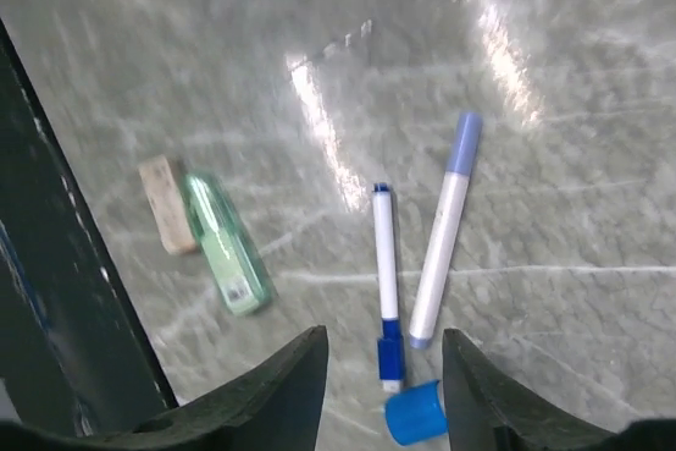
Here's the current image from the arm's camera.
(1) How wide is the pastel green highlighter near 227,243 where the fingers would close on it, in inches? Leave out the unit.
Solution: 1.0
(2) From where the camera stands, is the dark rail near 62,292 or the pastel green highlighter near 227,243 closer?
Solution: pastel green highlighter
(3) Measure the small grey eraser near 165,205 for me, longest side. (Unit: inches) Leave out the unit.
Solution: 2.2
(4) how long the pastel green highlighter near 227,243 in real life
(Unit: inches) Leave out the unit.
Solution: 3.5
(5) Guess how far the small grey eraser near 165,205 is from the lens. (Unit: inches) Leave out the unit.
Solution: 10.9
